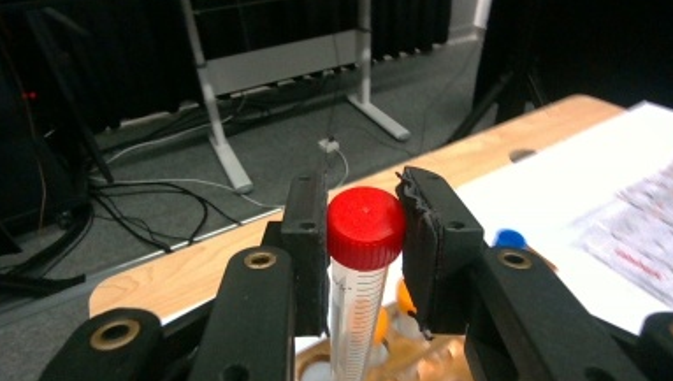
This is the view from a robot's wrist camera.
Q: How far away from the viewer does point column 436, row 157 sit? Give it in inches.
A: 21.3 in
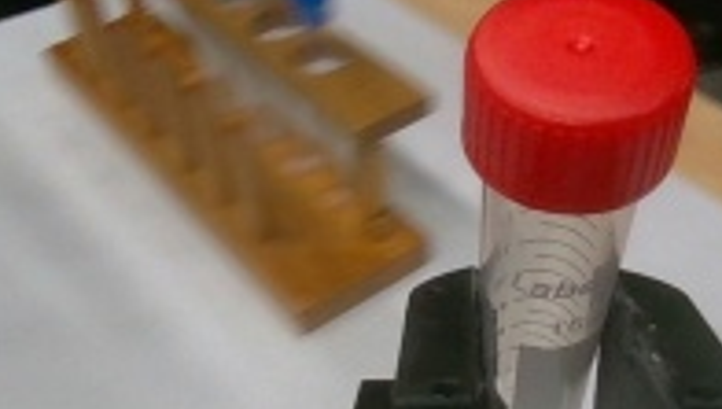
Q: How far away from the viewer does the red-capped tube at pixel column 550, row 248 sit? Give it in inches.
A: 2.7 in
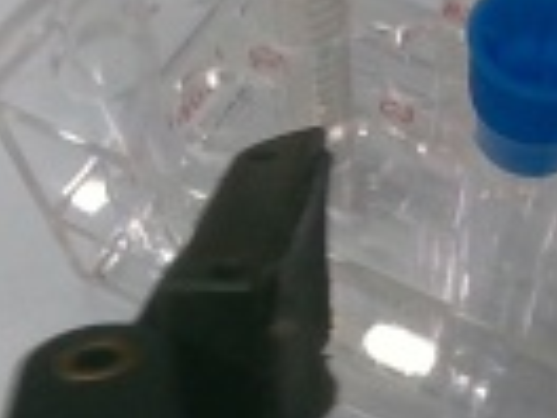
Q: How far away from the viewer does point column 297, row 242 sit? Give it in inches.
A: 3.1 in
